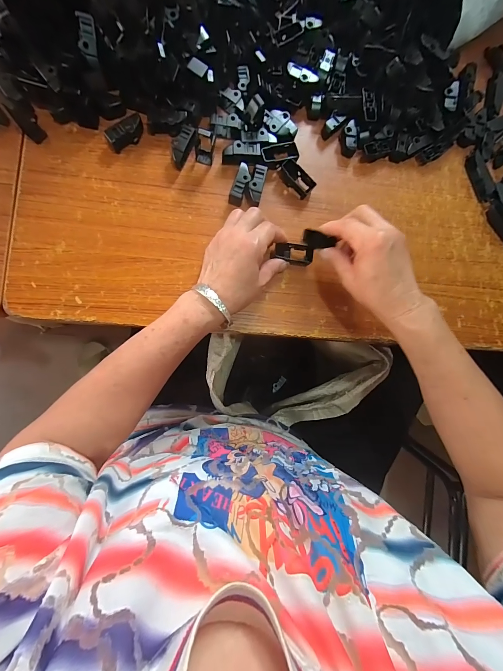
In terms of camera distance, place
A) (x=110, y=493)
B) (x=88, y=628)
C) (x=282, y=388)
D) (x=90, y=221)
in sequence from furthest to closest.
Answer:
(x=282, y=388) → (x=90, y=221) → (x=110, y=493) → (x=88, y=628)

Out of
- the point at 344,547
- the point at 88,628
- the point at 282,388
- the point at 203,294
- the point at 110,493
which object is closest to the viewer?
the point at 88,628

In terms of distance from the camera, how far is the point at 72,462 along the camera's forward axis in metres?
0.259

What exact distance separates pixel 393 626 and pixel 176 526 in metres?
0.151

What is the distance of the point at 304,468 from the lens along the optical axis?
317 millimetres

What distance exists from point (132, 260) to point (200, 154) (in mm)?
166

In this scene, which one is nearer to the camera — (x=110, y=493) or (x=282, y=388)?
(x=110, y=493)

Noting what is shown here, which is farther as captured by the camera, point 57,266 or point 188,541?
point 57,266

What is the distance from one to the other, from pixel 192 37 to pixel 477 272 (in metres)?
0.478

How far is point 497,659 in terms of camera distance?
0.554 feet

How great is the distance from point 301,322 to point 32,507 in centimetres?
31.7

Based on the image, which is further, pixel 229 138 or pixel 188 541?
pixel 229 138

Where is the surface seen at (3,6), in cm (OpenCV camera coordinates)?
(-25.5, -33.8, 29.1)

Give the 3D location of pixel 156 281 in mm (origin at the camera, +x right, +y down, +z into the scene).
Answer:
(-120, -69, 366)

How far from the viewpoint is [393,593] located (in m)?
0.201

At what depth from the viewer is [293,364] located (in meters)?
0.690

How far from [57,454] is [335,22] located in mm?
594

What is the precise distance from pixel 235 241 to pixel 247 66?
0.822 ft

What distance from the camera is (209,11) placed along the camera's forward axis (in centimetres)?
33.0

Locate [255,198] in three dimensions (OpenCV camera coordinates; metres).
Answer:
(0.005, -0.179, 0.374)

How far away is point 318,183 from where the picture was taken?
15.85 inches

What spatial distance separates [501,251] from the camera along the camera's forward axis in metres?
0.432

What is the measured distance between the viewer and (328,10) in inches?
15.27
